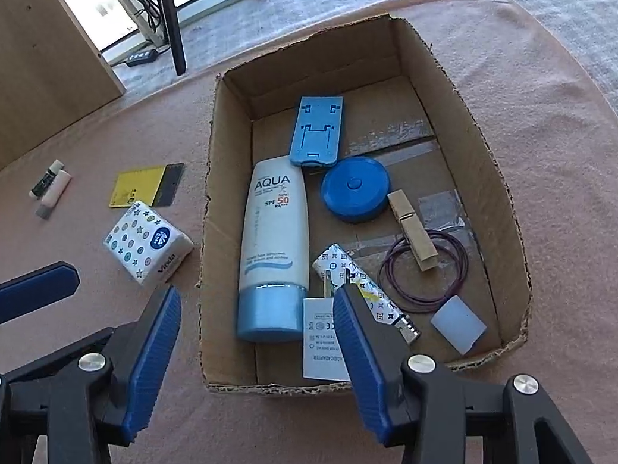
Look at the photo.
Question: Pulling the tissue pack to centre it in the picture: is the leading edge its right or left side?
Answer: right

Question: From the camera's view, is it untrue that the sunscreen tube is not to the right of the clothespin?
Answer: no

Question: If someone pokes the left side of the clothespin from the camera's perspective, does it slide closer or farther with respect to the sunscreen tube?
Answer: farther

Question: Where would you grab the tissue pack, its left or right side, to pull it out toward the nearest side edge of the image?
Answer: left

